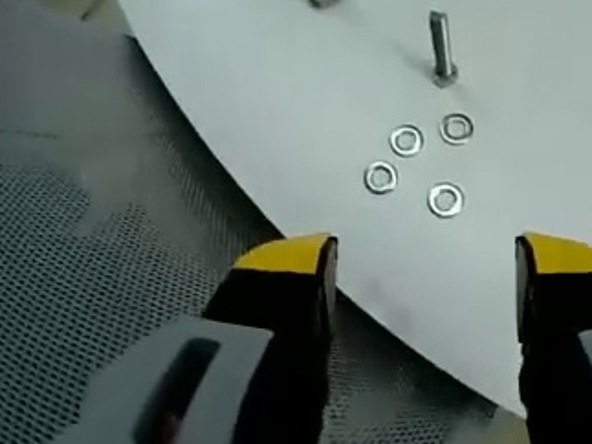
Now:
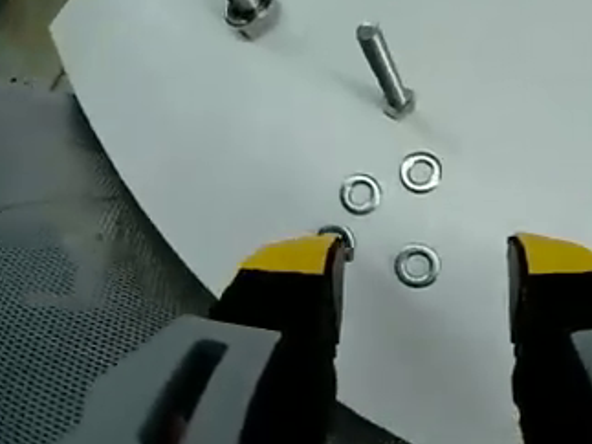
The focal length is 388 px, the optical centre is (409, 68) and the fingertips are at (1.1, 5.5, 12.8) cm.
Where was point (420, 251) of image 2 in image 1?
[449, 190]
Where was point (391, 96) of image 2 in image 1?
[440, 68]
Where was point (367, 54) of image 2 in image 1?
[433, 33]
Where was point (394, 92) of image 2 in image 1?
[444, 65]
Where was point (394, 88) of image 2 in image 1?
[445, 62]
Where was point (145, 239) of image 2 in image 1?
[189, 172]
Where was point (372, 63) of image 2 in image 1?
[435, 40]
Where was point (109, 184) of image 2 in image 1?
[160, 121]
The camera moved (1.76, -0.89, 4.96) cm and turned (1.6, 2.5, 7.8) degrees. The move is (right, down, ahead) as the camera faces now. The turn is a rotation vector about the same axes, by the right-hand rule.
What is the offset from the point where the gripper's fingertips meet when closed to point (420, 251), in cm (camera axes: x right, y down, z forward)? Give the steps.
In image 1: (449, 190)
Lens distortion: too large to triangulate
Depth by eye ≈ 15.3 cm
Right of the camera ≈ 0.5 cm
Down from the camera ≈ 7.8 cm
Offset = (right, down, depth) - fingertips = (0.5, 7.8, 15.3) - (1.1, 5.5, 12.8) = (-0.6, 2.3, 2.5) cm
Is that point where the fingertips would close? no
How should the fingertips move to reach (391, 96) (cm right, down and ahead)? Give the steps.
In image 1: (440, 68)
Lens distortion: small
Without the rotation = (440, 68) rotated by (-1.6, -2.5, -7.8) degrees = (424, 76)
Shift in x = 424 - 391 = 33 px
Pixels from centre = 424 - 409 = 15 px
Depth = (focal length · move right - pixels from centre · move ahead) / shift = (388 · 1.76 - 15 · 4.96) / 33 = (682.88 - 74.4) / 33 = 608.48 / 33 = 18.4 cm
Right of the camera = (x - centre x) · depth / focal length = (391 - 409) · 18.4 / 388 = -0.9 cm
Down from the camera = (y - centre y) · depth / focal length = (96 - 68) · 18.4 / 388 = 1.3 cm
Offset = (right, down, depth) - fingertips = (-0.9, 1.3, 18.4) - (1.1, 5.5, 12.8) = (-2.0, -4.2, 5.6) cm
Is that point where the fingertips would close? no
